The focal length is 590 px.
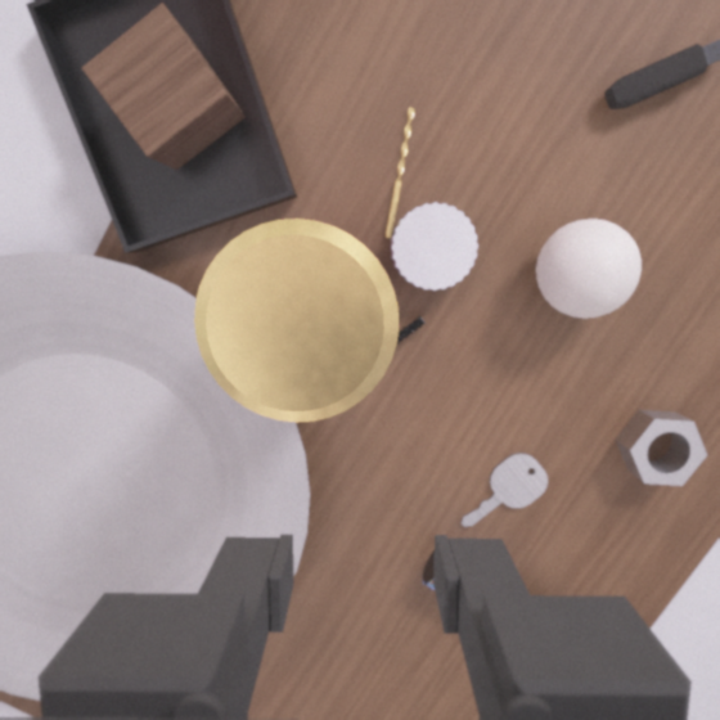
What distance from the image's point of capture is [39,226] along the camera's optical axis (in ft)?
0.90

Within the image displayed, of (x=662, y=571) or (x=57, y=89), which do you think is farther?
(x=662, y=571)

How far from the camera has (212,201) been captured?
26.9 centimetres

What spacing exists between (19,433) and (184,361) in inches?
3.64

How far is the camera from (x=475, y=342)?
0.934 feet

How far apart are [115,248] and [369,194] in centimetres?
12.2

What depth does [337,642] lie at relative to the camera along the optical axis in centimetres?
31.4

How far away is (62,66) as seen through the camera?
0.831ft

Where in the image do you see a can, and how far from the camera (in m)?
[296,320], 0.148 m

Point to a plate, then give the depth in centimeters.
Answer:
(118, 451), 28.9 centimeters

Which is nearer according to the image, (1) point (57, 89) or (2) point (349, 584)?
(1) point (57, 89)

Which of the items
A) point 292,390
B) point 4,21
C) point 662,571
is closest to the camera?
point 292,390

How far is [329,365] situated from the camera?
0.15 meters

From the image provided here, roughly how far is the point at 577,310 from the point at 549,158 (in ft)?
0.24

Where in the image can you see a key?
[511, 485]

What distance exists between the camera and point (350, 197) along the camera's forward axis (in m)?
0.27

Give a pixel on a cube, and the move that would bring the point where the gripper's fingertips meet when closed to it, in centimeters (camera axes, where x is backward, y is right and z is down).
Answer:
(163, 90), offset (-10.8, -7.5, -14.2)

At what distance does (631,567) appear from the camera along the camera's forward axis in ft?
1.01

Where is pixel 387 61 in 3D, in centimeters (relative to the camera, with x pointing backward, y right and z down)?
(-26.1, 1.2, -13.3)

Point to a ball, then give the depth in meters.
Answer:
[588,268], 0.237 meters

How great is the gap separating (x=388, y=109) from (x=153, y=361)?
0.525ft

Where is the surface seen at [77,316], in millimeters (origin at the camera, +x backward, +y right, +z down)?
(-270, -130, -20)

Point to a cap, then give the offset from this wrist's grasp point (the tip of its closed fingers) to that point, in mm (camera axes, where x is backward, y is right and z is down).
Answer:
[433,246], offset (-146, 32, -90)
